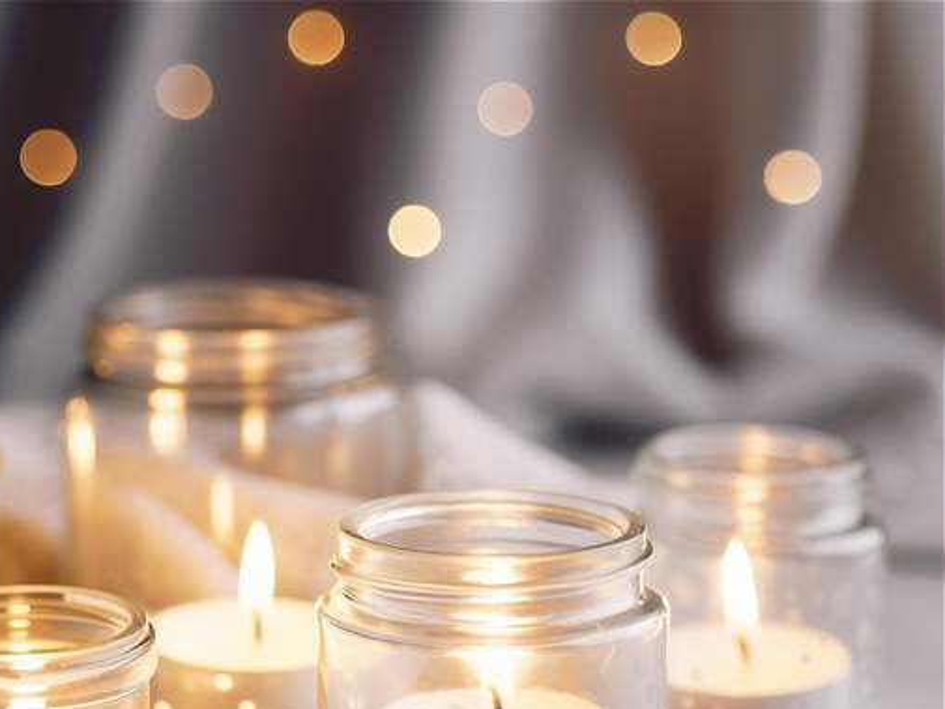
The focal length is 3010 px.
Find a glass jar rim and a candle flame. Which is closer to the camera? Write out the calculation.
Glass jar rim: pixel (496, 558), depth ≈ 58.8 cm
Candle flame: pixel (740, 597), depth ≈ 66.2 cm
Depths: 58.8 < 66.2
Answer: glass jar rim
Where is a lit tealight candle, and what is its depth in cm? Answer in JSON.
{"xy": [238, 691], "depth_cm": 65.3}
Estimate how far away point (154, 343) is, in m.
0.72
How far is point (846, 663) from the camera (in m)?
0.67
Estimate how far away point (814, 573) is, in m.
0.69
